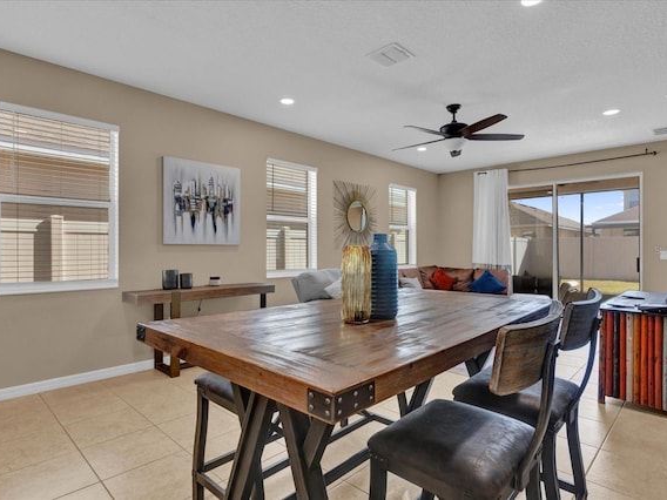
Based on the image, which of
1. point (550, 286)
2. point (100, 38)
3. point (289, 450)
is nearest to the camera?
point (289, 450)

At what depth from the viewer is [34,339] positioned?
3039mm

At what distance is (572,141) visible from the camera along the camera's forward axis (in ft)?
17.7

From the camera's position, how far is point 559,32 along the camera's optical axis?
2684 millimetres

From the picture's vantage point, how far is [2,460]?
2.06 metres

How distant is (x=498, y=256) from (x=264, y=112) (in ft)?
15.1

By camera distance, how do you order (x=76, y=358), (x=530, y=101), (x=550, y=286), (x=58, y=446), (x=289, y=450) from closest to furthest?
(x=289, y=450) < (x=58, y=446) < (x=76, y=358) < (x=530, y=101) < (x=550, y=286)

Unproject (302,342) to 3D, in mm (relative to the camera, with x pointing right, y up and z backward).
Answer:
(-100, -295, -1252)

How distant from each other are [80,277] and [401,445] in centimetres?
322

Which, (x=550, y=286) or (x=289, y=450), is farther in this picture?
(x=550, y=286)

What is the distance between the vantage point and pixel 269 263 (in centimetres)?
478

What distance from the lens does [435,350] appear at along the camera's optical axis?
1142 millimetres

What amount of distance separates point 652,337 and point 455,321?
2.05 metres

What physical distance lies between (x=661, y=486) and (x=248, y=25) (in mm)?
3461

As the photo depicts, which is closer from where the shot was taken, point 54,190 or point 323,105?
point 54,190

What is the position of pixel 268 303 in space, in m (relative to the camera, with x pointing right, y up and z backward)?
(-0.78, -0.64, -4.68)

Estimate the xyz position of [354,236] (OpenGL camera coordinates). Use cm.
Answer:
(30, 20, -576)

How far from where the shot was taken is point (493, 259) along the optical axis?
6770 mm

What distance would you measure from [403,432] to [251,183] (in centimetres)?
372

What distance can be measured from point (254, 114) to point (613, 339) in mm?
3892

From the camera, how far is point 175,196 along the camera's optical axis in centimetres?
382

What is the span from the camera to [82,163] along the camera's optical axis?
333cm
